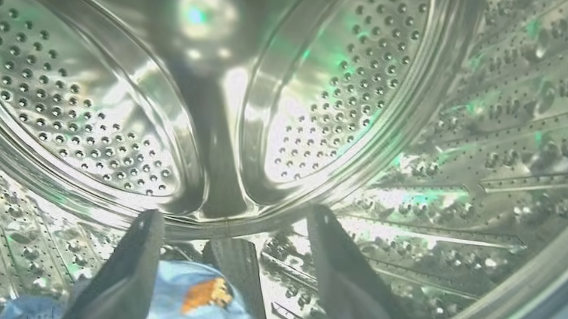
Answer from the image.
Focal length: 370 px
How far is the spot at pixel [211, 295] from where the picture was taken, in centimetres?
26.9 cm

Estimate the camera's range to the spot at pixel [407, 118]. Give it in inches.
14.4 in

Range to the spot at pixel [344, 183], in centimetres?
39.8 cm

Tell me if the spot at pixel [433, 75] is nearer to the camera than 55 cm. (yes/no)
yes

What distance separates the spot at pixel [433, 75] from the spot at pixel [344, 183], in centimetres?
13.4 cm

